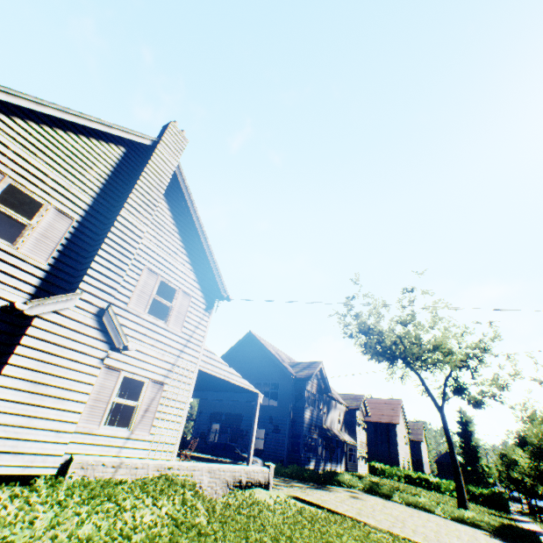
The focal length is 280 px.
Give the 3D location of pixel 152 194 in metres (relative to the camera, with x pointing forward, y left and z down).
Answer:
(10.22, 4.37, -2.81)

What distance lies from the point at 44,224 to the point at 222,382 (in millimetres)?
9769

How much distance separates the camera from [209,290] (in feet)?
41.9

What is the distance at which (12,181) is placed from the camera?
23.5 ft

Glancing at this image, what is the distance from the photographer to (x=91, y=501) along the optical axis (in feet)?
21.0

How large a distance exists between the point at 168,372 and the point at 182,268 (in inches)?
160

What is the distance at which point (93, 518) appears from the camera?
20.1 ft

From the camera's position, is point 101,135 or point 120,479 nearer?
point 120,479

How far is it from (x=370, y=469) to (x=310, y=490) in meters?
30.2

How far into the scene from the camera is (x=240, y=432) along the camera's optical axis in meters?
24.8

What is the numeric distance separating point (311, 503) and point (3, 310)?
1410 cm

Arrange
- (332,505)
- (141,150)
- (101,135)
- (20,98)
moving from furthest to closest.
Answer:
(332,505) → (141,150) → (101,135) → (20,98)

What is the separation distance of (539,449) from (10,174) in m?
30.2

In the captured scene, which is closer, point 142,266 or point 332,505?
point 142,266

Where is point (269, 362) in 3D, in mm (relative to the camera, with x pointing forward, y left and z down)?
(27039, 188, 8803)

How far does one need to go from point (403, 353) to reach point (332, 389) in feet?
47.3

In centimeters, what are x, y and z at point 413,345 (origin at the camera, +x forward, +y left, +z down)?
(2885, -1452, 756)

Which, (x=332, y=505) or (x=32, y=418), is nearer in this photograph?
(x=32, y=418)

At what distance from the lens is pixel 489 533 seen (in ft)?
51.0

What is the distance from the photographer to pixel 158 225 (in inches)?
432

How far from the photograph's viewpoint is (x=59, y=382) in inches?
267

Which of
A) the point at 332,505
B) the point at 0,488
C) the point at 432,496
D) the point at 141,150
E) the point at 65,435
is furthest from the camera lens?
the point at 432,496

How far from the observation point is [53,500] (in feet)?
19.6
